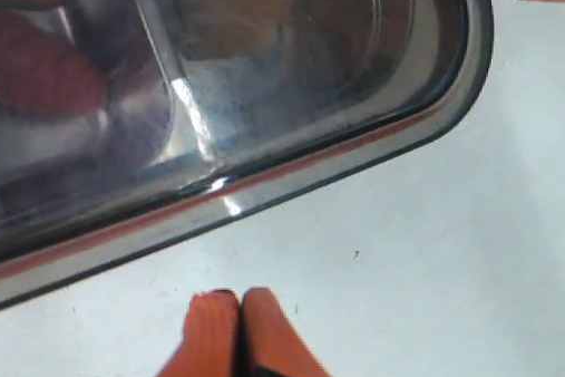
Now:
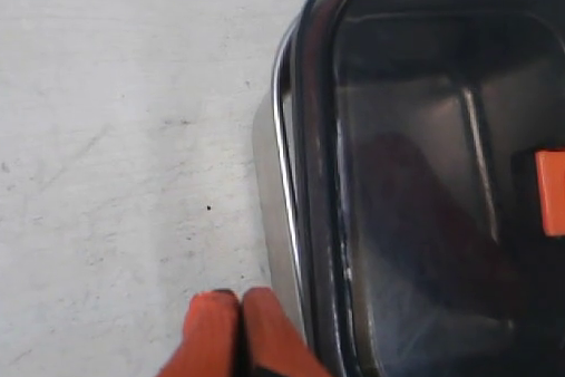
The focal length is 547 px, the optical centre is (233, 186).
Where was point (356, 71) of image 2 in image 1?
out of view
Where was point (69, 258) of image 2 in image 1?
out of view
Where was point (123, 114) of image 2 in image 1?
out of view
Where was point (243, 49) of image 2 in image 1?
out of view
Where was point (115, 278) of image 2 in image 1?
out of view
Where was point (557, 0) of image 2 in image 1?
out of view
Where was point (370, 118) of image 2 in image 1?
out of view
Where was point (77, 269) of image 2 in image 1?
out of view
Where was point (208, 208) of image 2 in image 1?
out of view
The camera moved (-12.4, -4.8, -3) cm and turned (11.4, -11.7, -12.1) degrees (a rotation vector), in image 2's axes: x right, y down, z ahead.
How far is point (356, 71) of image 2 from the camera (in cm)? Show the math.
Same point in image 1: out of view, so can't triangulate
Depth by eye ≈ 22.9 cm
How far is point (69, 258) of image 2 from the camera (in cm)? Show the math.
Same point in image 1: out of view, so can't triangulate
Depth by eye ≈ 19.8 cm
